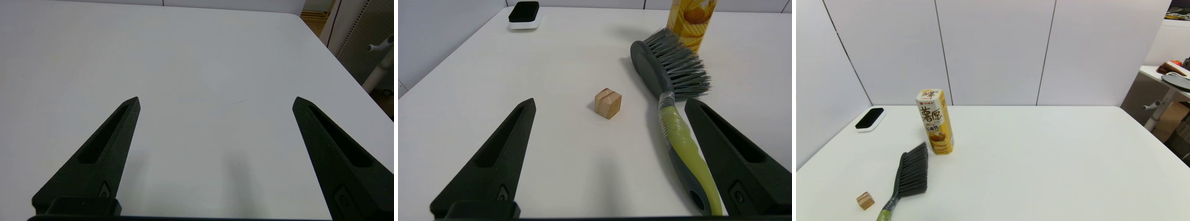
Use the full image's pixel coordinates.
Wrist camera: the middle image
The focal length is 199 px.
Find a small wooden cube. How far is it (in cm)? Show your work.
Pixel: (608, 103)
Edge pixels: (601, 115), (613, 90)
Size in the image = √((613 − 601)² + (115 − 90)²) = 28 px
Actual size ≈ 3.5 cm
Depth = focal length × actual size / size in the image = 199 × 3.5 / 28 = 24.9 cm
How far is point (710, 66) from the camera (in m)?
0.36
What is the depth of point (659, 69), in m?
0.26
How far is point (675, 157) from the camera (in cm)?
18.8
